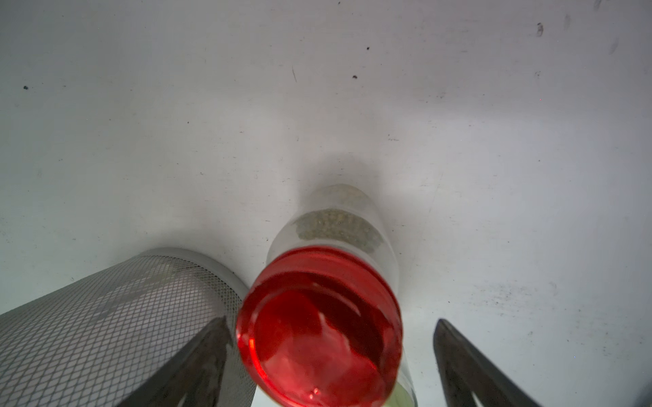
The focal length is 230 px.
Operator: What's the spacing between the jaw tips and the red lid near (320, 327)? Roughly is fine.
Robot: Approximately 0.02 m.
